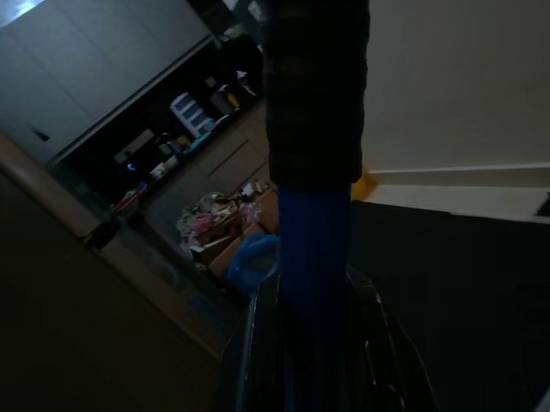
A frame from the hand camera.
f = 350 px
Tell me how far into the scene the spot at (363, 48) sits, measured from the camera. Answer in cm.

About 6.5cm from the camera.

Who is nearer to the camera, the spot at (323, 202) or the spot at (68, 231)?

The spot at (323, 202) is closest.

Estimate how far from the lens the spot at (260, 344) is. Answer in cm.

Approximately 6.8cm.

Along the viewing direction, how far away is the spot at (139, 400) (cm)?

84.9cm, roughly.

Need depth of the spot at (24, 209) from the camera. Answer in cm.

I'd estimate 78.8cm.

